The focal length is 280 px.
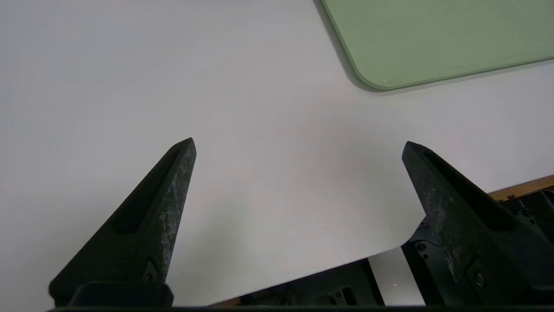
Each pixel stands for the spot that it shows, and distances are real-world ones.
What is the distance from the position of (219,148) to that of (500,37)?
417 millimetres

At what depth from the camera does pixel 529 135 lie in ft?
1.073

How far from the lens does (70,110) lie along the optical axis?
30.2 cm

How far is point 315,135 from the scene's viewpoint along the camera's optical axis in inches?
12.15

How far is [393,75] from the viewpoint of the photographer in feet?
1.135

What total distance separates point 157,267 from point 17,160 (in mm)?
298

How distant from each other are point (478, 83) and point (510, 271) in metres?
0.372

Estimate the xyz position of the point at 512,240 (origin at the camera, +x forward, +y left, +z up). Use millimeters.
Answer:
(72, -61, -22)

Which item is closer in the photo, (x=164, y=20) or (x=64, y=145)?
(x=64, y=145)

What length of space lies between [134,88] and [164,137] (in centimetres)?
7.5

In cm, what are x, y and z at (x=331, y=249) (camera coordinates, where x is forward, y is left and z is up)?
(26.2, -5.2, -8.6)

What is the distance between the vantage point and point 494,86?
13.91 inches

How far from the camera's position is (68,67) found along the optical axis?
0.324 m

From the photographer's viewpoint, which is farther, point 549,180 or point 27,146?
point 549,180

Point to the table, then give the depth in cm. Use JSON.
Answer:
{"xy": [259, 108], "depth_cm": 31.8}

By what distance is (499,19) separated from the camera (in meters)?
0.401

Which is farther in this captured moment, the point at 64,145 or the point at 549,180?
the point at 549,180

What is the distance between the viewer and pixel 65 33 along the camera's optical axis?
34.4 cm
